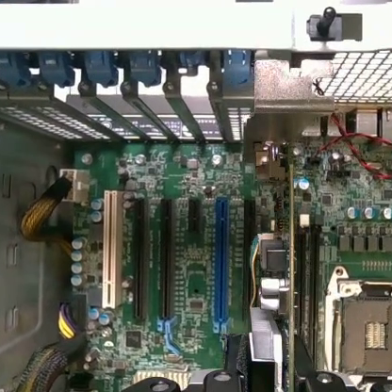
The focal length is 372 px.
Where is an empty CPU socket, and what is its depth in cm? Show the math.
Position in the image: (373, 331)
Edges: (375, 376), (377, 281)
Size in pixels = √((377 − 375)² + (376 − 281)²) = 95 px
Real size ≈ 7.1 cm
Distance from the camera = focal length × real size ÷ size in pixels = 372 × 7.1 ÷ 95 = 27.8 cm
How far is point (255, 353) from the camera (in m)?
0.117
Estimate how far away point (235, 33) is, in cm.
13.1
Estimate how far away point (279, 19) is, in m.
0.130
